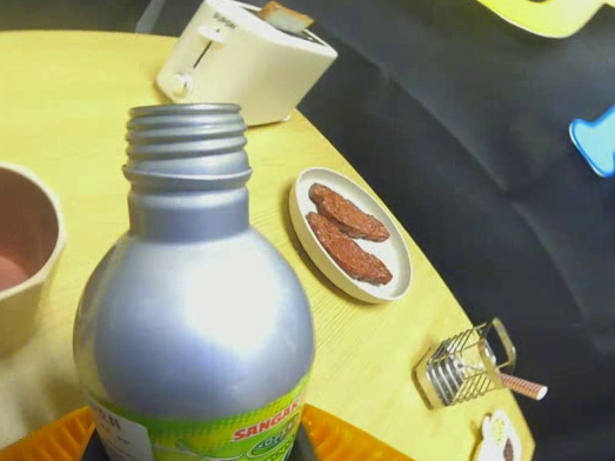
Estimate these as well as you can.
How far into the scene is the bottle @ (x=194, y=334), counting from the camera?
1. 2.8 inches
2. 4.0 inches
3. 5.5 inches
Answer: 1. 2.8 inches
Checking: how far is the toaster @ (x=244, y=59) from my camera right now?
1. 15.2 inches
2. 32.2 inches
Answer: 1. 15.2 inches
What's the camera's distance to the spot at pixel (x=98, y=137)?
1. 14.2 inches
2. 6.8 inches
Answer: 1. 14.2 inches
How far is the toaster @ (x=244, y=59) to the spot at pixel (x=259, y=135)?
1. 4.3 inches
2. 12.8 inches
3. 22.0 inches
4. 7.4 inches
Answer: 4. 7.4 inches
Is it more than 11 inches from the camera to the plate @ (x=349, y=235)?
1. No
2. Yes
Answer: 2. Yes
